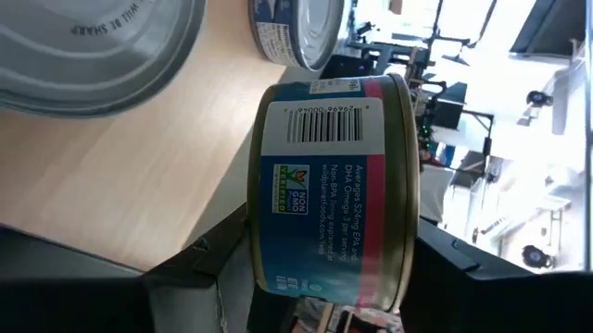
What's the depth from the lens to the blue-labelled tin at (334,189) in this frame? approximately 7.6 cm
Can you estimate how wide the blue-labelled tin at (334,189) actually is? approximately 4.4 cm
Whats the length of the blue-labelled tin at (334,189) approximately 6.6 cm
